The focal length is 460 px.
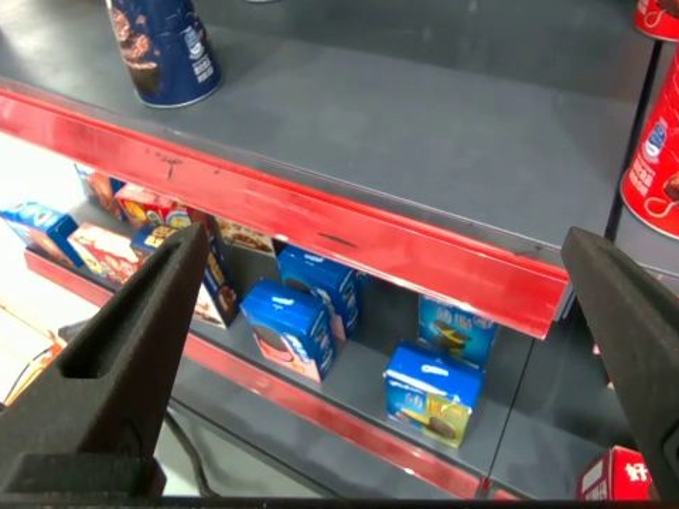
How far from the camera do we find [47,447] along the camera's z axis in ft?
0.21

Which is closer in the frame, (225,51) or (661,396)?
(661,396)

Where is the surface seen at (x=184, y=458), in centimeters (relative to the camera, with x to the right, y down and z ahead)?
(-35.1, 46.5, 105.6)

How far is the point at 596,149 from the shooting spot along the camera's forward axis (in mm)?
263

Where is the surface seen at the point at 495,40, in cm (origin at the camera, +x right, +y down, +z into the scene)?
(12.2, -16.7, 35.4)

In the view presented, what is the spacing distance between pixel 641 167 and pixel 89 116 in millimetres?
371

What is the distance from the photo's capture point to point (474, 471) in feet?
1.80

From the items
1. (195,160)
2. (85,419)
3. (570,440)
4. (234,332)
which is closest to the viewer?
(85,419)

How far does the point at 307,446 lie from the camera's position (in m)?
0.76

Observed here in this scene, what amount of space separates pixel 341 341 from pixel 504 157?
1.460ft

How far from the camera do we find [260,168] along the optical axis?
0.985 feet

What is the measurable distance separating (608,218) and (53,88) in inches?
16.36

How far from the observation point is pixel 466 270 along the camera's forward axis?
253mm

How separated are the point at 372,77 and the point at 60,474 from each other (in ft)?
1.08

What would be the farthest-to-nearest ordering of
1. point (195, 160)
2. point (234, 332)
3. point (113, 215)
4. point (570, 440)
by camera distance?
point (113, 215)
point (234, 332)
point (570, 440)
point (195, 160)

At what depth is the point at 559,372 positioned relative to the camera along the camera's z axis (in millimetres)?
609

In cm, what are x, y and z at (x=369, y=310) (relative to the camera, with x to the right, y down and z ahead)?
(4.7, 8.6, 70.7)

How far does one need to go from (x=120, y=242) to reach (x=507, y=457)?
0.61 meters

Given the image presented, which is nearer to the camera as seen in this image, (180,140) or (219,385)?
(180,140)

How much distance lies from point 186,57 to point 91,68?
0.434 ft

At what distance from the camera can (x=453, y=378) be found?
1.622ft

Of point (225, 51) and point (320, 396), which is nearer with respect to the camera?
point (225, 51)

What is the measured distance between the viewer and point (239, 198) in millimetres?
313
